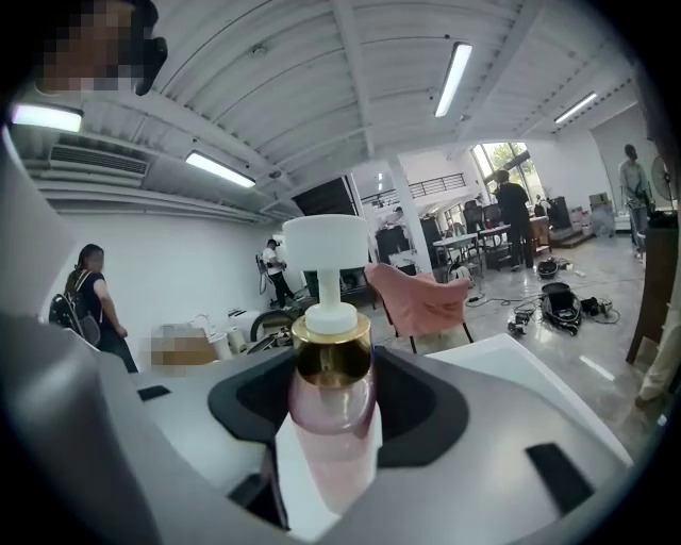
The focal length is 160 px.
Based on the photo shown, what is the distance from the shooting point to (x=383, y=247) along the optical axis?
3.260m

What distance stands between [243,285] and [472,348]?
13.364 ft

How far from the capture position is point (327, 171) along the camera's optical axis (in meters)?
3.050

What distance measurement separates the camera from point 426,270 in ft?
9.261

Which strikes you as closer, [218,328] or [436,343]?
[436,343]

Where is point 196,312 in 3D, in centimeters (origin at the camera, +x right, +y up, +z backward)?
(-252.0, -75.2, -219.2)

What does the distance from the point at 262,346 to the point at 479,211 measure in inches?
193.98

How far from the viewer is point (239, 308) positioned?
10.357 feet

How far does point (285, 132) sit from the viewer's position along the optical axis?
1.873m

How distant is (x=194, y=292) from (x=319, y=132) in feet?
11.297

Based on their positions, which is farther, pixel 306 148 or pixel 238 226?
pixel 238 226

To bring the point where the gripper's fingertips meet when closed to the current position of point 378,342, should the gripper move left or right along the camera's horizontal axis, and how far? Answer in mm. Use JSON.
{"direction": "right", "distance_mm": 423}

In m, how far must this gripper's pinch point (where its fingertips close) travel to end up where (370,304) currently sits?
2.965

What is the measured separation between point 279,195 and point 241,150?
176.9cm

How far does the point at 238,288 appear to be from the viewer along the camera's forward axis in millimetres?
3288

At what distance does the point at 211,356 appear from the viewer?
151.7 centimetres

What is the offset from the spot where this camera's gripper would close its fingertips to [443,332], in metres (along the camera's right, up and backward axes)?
(1.111, -0.633, -1.396)

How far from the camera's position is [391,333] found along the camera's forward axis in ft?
5.808

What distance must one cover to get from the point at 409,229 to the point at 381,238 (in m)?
0.595

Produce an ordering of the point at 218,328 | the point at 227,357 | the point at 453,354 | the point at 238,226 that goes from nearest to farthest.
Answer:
the point at 453,354 → the point at 227,357 → the point at 218,328 → the point at 238,226

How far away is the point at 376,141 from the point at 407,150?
2.193ft

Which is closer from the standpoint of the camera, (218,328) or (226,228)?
(218,328)

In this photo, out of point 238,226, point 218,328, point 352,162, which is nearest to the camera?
point 218,328

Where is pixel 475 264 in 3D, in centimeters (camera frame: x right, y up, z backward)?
(259.5, 9.2, -258.5)

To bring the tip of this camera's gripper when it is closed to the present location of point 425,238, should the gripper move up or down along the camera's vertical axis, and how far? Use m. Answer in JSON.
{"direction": "up", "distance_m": 0.632}

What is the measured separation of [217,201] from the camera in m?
2.905

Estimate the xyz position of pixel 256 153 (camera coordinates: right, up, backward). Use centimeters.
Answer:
(-132.8, 182.7, -204.8)
